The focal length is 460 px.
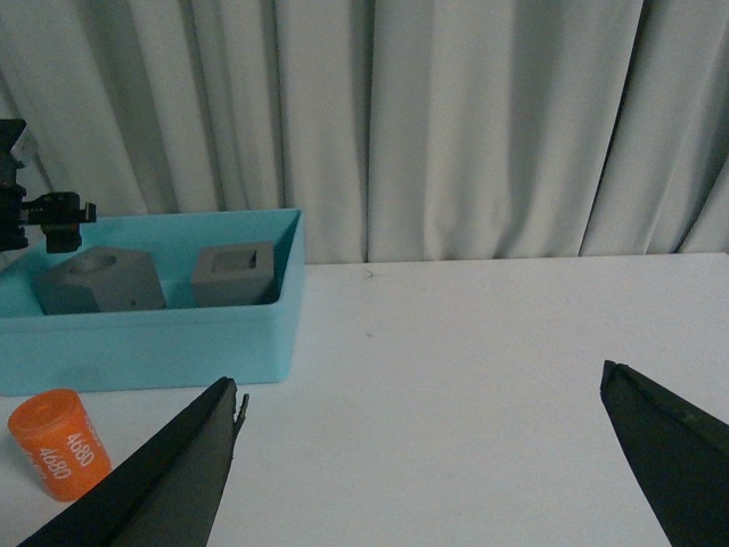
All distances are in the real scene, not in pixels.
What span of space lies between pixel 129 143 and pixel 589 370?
62.9cm

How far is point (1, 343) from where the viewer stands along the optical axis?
1.372 ft

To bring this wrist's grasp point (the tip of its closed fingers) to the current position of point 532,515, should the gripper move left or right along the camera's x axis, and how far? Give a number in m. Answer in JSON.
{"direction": "right", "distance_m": 0.120}

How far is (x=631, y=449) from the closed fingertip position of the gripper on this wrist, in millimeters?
49

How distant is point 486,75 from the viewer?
1.800 ft

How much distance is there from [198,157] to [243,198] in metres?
0.077

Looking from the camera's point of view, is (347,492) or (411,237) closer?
(347,492)

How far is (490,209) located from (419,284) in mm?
150

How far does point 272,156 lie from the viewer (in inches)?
23.48

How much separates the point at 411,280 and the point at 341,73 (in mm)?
285

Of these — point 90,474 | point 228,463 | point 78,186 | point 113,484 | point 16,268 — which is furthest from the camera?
point 78,186

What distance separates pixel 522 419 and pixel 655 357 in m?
0.190

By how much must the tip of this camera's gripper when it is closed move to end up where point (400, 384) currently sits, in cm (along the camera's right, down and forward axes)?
(2.8, 8.7, 36.8)

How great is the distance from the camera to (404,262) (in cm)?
68.9

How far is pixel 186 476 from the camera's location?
0.077 meters

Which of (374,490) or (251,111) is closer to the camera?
(374,490)

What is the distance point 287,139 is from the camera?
0.576 meters

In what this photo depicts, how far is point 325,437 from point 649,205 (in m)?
0.542

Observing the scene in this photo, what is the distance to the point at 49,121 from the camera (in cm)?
55.5

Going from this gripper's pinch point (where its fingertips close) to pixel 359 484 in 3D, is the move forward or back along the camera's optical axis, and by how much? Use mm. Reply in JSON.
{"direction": "forward", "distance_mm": 270}

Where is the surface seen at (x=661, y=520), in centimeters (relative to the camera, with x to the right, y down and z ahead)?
(5.6, 4.6, 8.5)

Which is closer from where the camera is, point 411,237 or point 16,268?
point 16,268

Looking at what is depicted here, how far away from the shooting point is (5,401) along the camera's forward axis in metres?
0.460

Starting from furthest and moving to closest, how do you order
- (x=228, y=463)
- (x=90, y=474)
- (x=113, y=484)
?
(x=90, y=474), (x=228, y=463), (x=113, y=484)

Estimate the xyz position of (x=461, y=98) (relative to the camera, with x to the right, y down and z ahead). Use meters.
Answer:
(0.120, -0.224, 0.563)

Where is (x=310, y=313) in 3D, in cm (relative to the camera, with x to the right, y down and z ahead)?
(-7.0, 4.5, 58.0)

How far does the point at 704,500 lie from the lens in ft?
0.244
